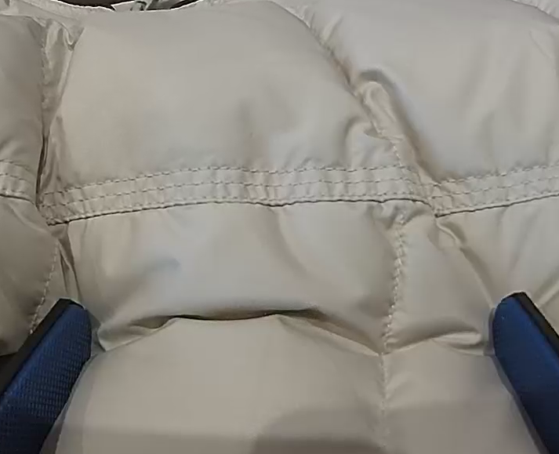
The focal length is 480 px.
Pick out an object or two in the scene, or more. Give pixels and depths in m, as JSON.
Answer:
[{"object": "cream quilted puffer jacket", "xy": [279, 159], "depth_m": 0.112}]

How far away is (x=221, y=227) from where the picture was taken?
106 millimetres

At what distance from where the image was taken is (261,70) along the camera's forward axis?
0.118 metres

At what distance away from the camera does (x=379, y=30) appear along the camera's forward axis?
135 mm

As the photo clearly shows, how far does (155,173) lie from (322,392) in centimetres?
6.2

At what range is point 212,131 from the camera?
0.370ft

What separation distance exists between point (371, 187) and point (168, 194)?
0.047 meters

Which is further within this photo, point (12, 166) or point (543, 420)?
point (12, 166)

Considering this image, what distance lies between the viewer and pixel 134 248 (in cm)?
10.8

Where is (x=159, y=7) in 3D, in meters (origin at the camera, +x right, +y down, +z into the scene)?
(-0.051, -0.090, 0.183)

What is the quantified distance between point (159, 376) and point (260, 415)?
0.023 meters

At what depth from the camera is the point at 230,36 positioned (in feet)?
0.416

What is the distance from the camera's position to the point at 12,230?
0.332 ft

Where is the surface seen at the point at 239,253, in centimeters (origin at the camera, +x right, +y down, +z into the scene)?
(-0.9, 0.6, 10.4)

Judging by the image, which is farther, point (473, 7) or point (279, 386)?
point (473, 7)

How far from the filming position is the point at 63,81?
12.8cm

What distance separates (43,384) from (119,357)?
2.0 centimetres

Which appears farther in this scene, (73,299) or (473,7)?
(473,7)
